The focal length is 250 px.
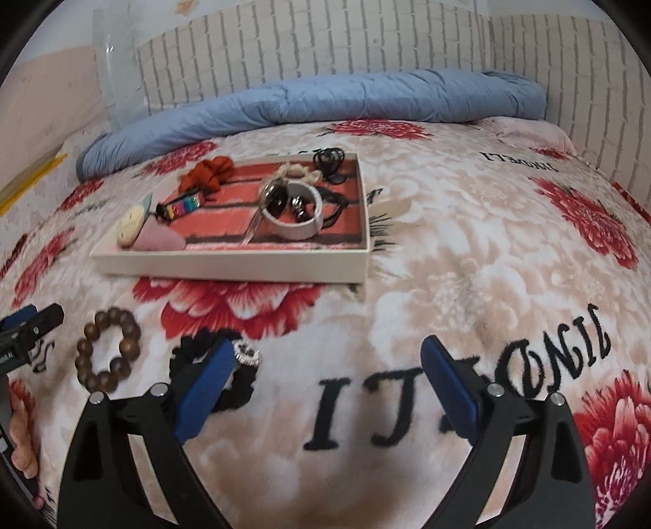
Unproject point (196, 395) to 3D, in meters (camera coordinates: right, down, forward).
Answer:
(-0.046, 0.046, 0.072)

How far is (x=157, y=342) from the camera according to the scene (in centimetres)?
16.6

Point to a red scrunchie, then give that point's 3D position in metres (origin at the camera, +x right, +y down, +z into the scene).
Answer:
[210,173], at (-0.173, -0.139, 0.327)

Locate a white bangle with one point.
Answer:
[295,228]

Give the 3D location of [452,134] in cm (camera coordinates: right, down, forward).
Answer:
(34.9, -36.5, 56.0)

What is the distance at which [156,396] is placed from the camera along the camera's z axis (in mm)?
61

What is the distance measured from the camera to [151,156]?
2.239 feet

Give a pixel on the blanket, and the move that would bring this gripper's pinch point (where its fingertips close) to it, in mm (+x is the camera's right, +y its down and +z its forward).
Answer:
(488, 265), offset (151, -38, 70)

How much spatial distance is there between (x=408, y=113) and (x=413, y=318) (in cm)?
73.7

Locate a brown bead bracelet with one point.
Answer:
(108, 352)

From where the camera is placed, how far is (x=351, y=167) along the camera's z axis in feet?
1.196

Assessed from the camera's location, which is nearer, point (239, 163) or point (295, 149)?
point (239, 163)

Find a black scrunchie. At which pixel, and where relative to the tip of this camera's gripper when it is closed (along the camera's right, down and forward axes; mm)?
(234, 391), offset (-57, 39, 3)

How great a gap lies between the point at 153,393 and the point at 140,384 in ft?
0.398

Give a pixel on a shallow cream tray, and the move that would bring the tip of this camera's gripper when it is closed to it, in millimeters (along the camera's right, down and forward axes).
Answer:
[228,269], offset (-83, -35, 70)

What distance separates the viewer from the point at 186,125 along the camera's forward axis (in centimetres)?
65.1

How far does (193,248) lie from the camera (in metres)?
0.250

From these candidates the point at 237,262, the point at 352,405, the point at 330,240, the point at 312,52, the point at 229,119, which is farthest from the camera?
the point at 312,52

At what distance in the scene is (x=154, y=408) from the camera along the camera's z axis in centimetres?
5.5

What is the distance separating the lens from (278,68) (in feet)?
2.865

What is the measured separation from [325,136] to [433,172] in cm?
29.4

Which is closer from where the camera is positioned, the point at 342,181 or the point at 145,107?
the point at 342,181

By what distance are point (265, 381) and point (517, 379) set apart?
0.170 metres
